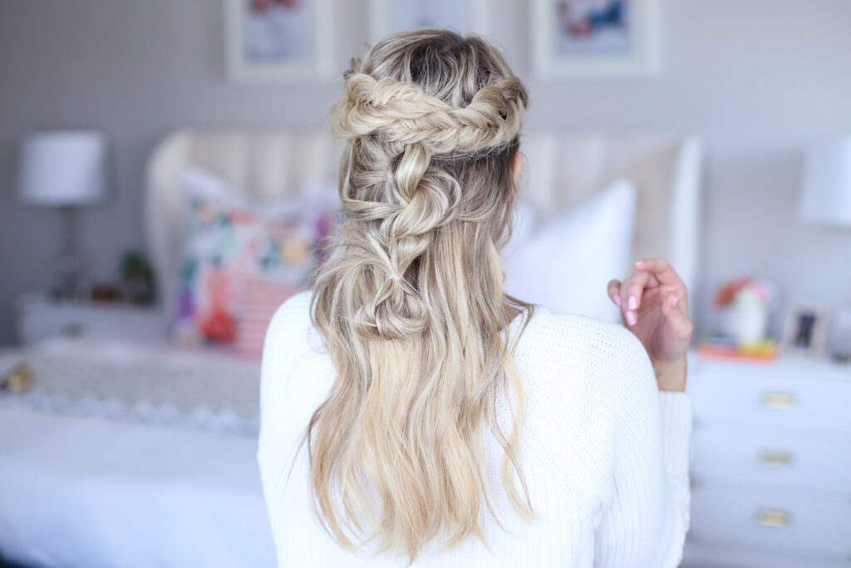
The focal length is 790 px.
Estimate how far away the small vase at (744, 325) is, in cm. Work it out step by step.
Endpoints: (721, 323), (767, 323)
Real span ≈ 14.5 cm
Span in the image = 767 − 721 = 46 px
Distance from the camera = focal length × real span ÷ span in the image = 790 × 14.5 ÷ 46 = 249.0 cm
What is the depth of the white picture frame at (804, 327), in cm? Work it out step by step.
Endpoints: (804, 304), (804, 356)
Real span ≈ 16.1 cm
Span in the image = 356 − 304 = 52 px
Distance from the camera = focal length × real span ÷ span in the image = 790 × 16.1 ÷ 52 = 244.6 cm
